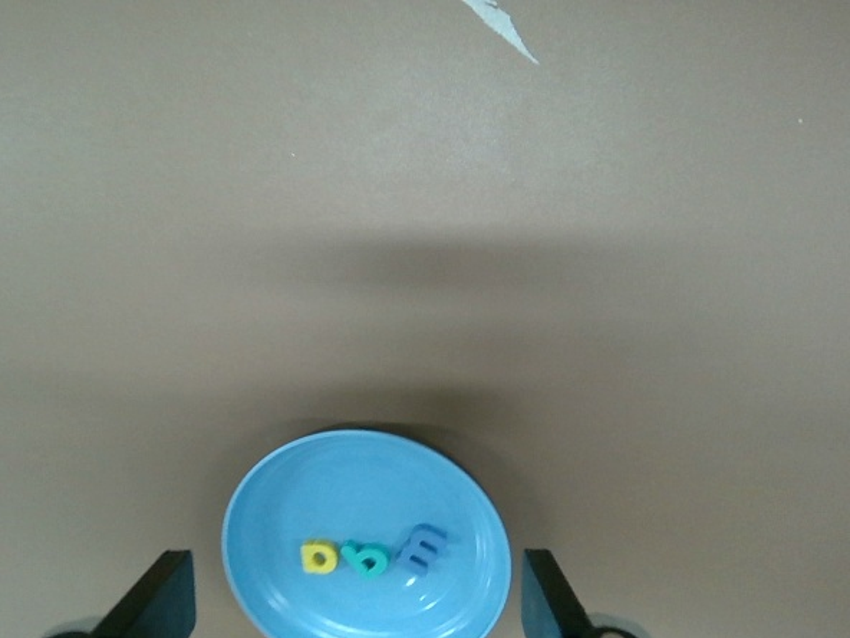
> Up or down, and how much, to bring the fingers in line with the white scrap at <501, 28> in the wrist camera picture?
up 22.3 centimeters
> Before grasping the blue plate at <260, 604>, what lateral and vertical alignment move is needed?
left 8.8 centimeters, then down 14.2 centimeters
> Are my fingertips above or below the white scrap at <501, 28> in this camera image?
below
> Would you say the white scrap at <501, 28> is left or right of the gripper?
right
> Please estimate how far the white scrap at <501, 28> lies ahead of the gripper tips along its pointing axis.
15.2 centimeters
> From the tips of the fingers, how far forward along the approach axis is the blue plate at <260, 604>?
22.6 centimeters
